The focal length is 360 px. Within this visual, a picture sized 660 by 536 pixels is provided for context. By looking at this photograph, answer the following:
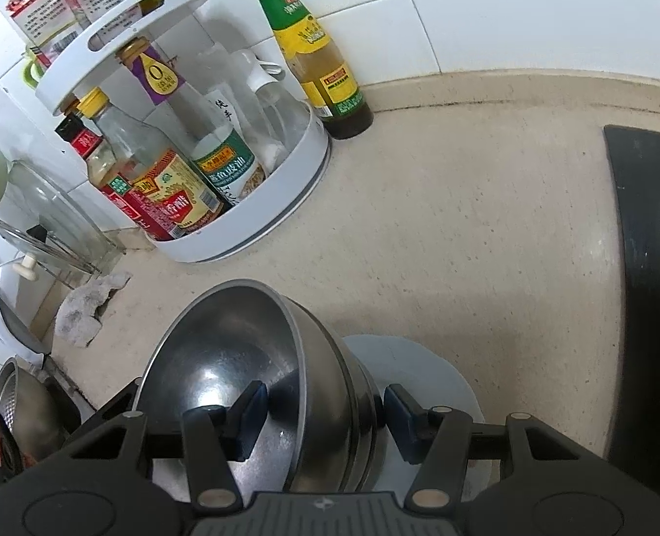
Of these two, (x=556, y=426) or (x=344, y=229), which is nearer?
(x=556, y=426)

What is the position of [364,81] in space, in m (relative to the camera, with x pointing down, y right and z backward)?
(-0.277, 0.051, -0.481)

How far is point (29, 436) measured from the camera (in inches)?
13.50

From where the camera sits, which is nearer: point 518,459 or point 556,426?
point 518,459

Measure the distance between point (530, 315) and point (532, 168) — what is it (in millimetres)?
170

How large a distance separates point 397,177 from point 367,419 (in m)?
0.323

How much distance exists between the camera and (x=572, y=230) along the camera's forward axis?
0.838ft

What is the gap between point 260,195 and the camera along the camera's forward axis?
403mm

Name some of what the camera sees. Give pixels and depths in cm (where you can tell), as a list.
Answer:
- pale blue plate (437, 378): 20.4 cm
- strainer (23, 407): 35.2 cm
- green-labelled bottle (315, 56): 39.5 cm
- black stove (652, 309)
- crumpled rag (86, 305): 50.8 cm

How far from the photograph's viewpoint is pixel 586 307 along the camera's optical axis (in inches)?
8.43

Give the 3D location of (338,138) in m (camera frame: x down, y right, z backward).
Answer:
(-0.187, 0.013, -0.497)

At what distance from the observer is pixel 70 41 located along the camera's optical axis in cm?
23.4

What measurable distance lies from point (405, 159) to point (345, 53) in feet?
0.641

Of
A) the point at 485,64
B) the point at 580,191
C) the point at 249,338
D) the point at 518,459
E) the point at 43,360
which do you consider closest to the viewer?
the point at 518,459

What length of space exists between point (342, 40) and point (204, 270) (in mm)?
372

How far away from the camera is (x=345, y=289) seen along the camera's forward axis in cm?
32.7

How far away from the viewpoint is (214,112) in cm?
35.9

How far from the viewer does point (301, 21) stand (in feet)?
1.192
